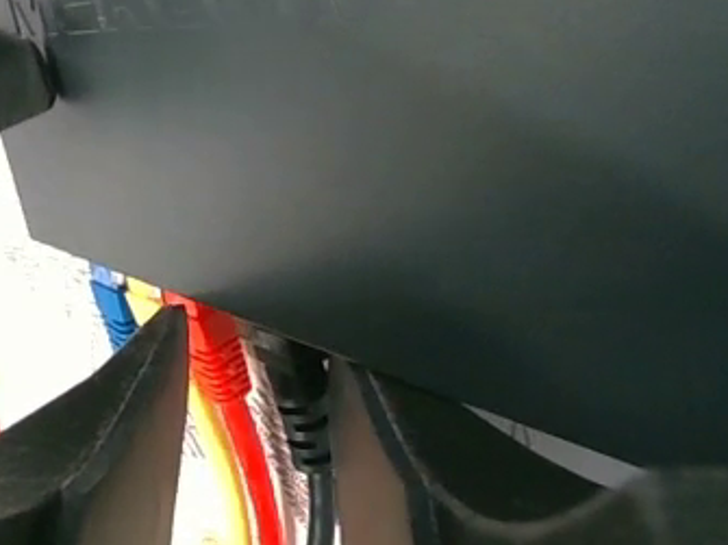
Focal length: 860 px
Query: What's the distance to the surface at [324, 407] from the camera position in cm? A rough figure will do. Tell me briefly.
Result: Looking through the camera, the surface at [324, 407] is about 15 centimetres away.
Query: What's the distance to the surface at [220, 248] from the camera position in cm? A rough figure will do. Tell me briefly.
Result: Looking through the camera, the surface at [220, 248] is about 13 centimetres away.
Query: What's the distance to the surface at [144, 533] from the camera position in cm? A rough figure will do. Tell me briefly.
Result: Looking through the camera, the surface at [144, 533] is about 10 centimetres away.
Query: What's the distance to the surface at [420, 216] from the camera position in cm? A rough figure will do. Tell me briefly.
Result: Looking through the camera, the surface at [420, 216] is about 9 centimetres away.
